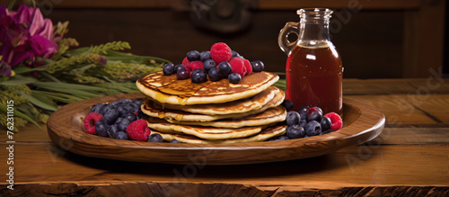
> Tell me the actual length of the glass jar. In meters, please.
0.115m
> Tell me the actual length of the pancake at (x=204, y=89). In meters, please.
0.134m
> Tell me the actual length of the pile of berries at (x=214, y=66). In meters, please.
0.100m
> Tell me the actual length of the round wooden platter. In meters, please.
0.294m
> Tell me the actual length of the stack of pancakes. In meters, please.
0.137m
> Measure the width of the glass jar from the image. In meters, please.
0.061m
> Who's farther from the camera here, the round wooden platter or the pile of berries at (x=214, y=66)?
the pile of berries
